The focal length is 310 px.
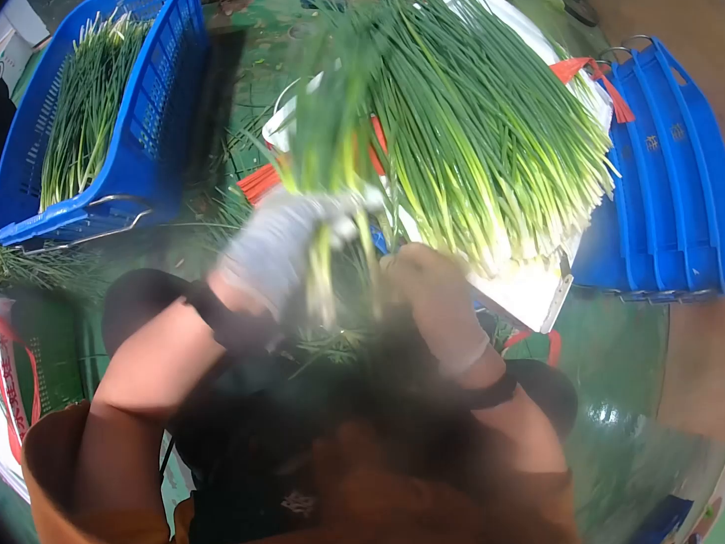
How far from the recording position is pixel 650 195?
1.332 feet

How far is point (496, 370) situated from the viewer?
0.797 feet

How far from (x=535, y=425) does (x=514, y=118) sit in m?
0.379

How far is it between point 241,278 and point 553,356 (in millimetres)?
886

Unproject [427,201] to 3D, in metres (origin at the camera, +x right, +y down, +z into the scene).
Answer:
(0.076, -0.084, 0.351)

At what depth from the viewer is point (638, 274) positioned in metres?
0.448

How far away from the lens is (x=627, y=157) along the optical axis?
462 millimetres

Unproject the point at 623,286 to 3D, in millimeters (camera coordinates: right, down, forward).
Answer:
(599, 36, 512)

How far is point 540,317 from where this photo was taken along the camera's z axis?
1.159 feet

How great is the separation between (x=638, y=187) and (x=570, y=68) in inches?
11.85

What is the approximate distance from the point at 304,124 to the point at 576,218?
37.0cm

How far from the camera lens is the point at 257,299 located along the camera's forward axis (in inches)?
8.40

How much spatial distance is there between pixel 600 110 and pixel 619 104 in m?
0.058

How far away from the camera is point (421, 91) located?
0.334 meters

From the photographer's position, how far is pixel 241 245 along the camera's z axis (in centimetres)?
21.0

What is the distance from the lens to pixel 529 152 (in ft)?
1.109

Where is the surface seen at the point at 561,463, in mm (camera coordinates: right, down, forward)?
(204, 207, 225)
